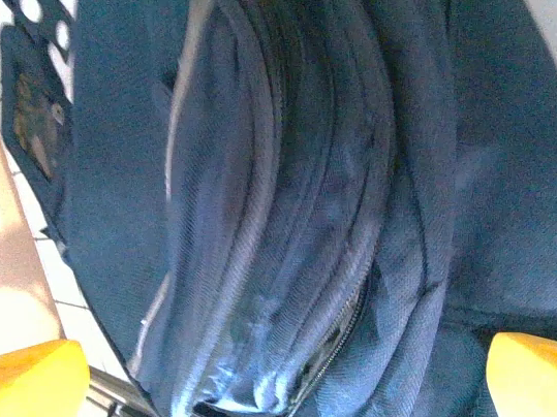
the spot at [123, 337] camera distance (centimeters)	26
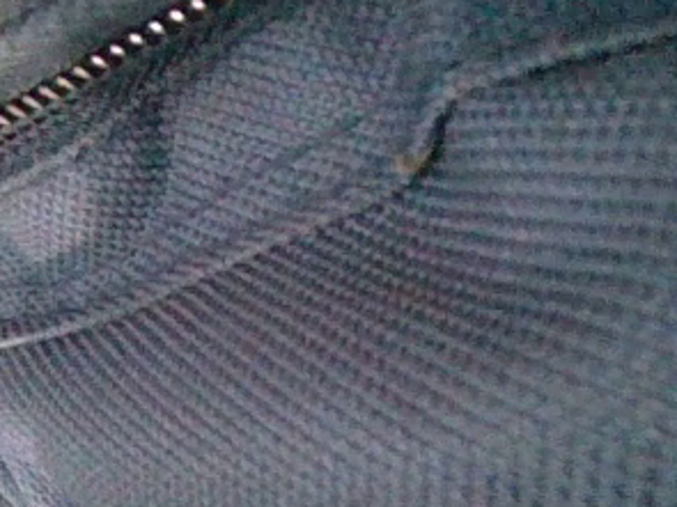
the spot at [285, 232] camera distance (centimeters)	7
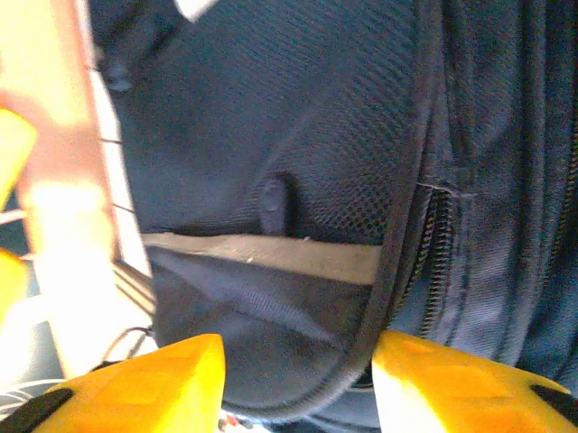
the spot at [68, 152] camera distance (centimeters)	57
